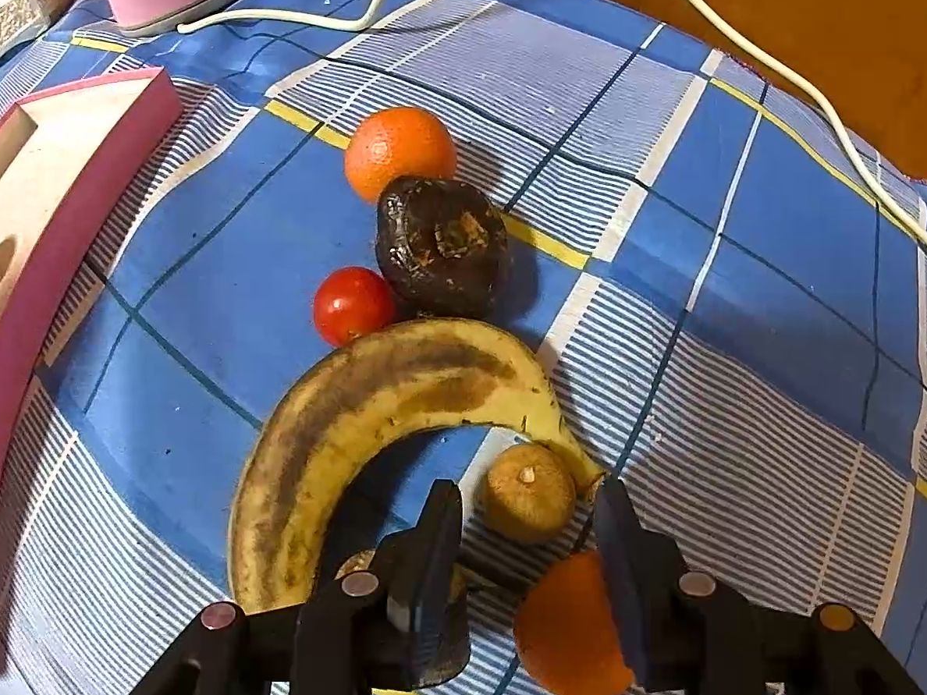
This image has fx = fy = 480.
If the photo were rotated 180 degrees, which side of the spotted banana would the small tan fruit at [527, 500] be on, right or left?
Left
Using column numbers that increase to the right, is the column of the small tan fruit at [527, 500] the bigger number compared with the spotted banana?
Yes
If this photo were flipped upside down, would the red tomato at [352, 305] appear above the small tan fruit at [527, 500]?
No
